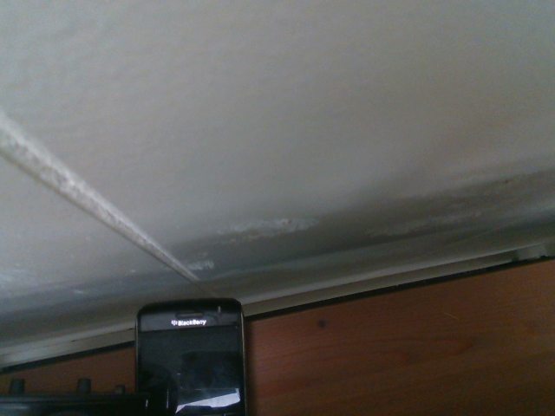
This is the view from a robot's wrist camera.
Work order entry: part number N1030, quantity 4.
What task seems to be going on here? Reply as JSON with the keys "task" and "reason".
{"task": "unclear", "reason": "Nothing in view is being held or moved, so no particular task can be made out."}

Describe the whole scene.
A black BlackBerry phone with a dark screen is near the bottom of the photo, in front of a brown surface. A large pale, scuffed surface fills most of the view, with a light strip or cord running diagonally across its left side. Part of a black object with small raised bumps shows at the lower left.

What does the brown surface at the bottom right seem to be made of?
Wood, or a wood-look finish

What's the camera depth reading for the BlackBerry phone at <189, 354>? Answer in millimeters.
About 282 mm

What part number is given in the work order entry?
The part number is N1030.

